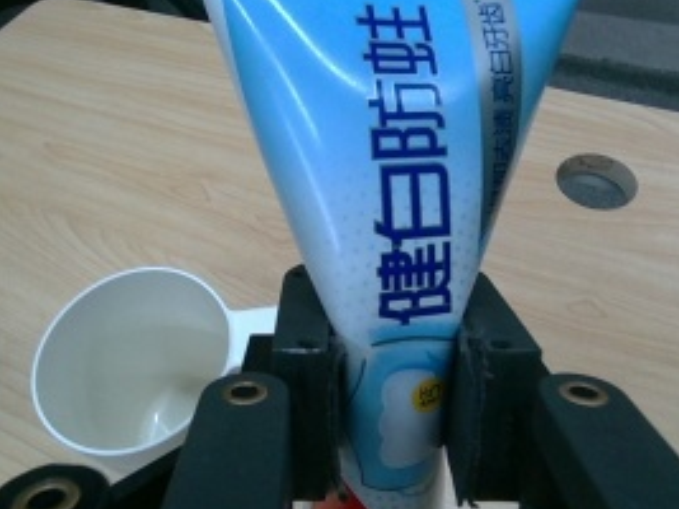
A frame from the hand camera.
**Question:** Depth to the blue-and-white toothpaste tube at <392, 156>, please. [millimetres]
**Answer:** 73

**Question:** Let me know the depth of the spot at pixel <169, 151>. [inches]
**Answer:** 16.0

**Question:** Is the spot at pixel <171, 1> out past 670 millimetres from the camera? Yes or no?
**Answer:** yes

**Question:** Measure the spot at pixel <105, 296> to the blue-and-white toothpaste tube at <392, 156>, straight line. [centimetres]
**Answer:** 18.3

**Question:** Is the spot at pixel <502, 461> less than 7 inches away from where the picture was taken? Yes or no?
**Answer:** yes

